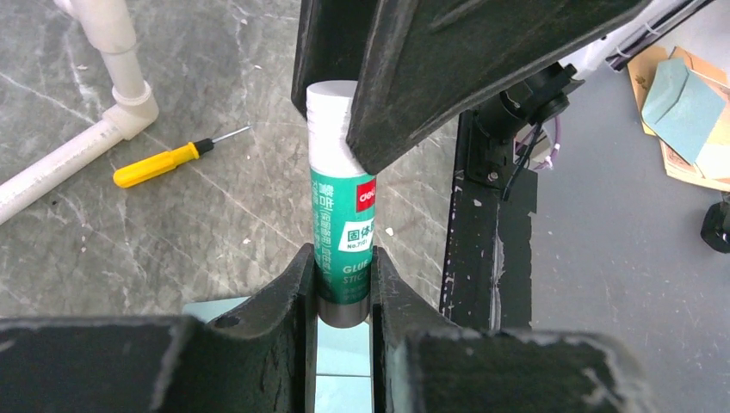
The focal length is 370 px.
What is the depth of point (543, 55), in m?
0.089
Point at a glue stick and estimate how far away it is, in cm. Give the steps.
Location: (343, 185)
Opposite edges: (312, 205), (374, 202)
Size in pixels = sqrt((374 - 312)^2 + (205 - 202)^2) = 62 px
Actual size: about 1.8 cm
Depth = focal length * actual size / size in pixels = 370 * 1.8 / 62 = 10.7 cm
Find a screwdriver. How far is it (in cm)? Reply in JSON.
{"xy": [163, 163], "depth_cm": 37.5}
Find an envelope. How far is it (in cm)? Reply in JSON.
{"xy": [683, 109], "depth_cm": 68.1}
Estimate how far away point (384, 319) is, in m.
0.078
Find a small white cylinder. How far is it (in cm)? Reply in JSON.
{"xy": [28, 185], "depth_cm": 32.6}
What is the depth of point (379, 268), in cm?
11.2
